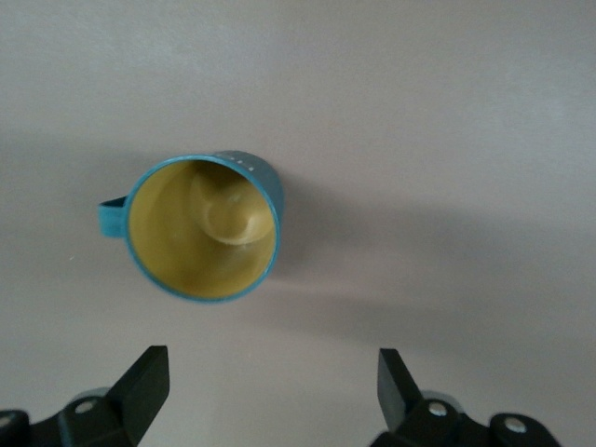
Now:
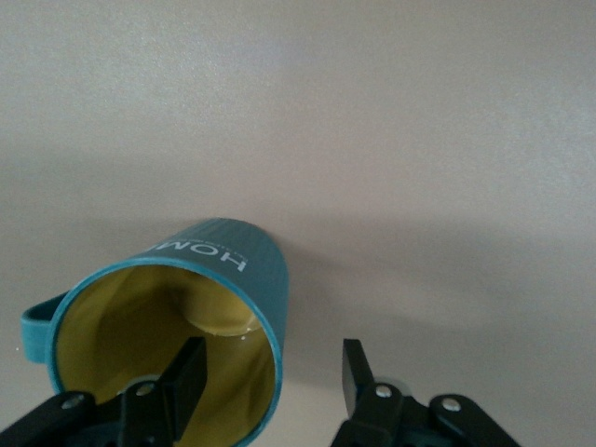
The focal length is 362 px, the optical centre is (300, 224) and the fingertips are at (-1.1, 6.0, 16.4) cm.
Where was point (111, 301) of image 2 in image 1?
[161, 194]
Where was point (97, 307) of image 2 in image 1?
[152, 198]
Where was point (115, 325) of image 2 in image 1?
[158, 220]
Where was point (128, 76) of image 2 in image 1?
[157, 37]
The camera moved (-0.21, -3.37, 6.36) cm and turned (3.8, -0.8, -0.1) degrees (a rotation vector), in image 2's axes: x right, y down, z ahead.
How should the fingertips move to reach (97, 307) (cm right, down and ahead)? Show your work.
Same point in image 1: (152, 198)
Lens distortion: small
With the camera's turn undone = (152, 198) rotated by (-3.8, 0.8, 0.1) degrees = (158, 222)
Shift in y = 222 − 307 = -85 px
Pixels from centre = 222 − 224 = -2 px
Depth = (focal length × move down − pixels from centre × move ahead) ÷ shift = (362 × (-3.37) − (-2) × 6.36) ÷ (-85) = (-1219.94 − (-12.72)) ÷ (-85) = -1207.22 ÷ (-85) = 14.2 cm
Right of the camera = (x − centre x) × depth ÷ focal length = (97 − 300) × 14.2 ÷ 362 = -8.0 cm
Down from the camera = (y − centre y) × depth ÷ focal length = (307 − 224) × 14.2 ÷ 362 = 3.3 cm
From the fingertips = (right, down, depth) − fingertips = (-8.0, 3.3, 14.2) − (-1.1, 6.0, 16.4) = (-6.9, -2.7, -2.2) cm
Between the fingers? no
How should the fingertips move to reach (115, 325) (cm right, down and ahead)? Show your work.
Same point in image 1: (158, 220)
Lens distortion: small
With the camera's turn undone = (158, 220) rotated by (-3.8, 0.8, 0.1) degrees = (164, 244)
Shift in y = 244 − 325 = -81 px
Pixels from centre = 244 − 224 = 20 px
Depth = (focal length × move down − pixels from centre × move ahead) ÷ shift = (362 × (-3.37) − 20 × 6.36) ÷ (-81) = (-1219.94 − 127.2) ÷ (-81) = -1347.14 ÷ (-81) = 16.6 cm
Right of the camera = (x − centre x) × depth ÷ focal length = (115 − 300) × 16.6 ÷ 362 = -8.5 cm
Down from the camera = (y − centre y) × depth ÷ focal length = (325 − 224) × 16.6 ÷ 362 = 4.6 cm
From the fingertips = (right, down, depth) − fingertips = (-8.5, 4.6, 16.6) − (-1.1, 6.0, 16.4) = (-7.4, -1.4, 0.2) cm
Between the fingers? no
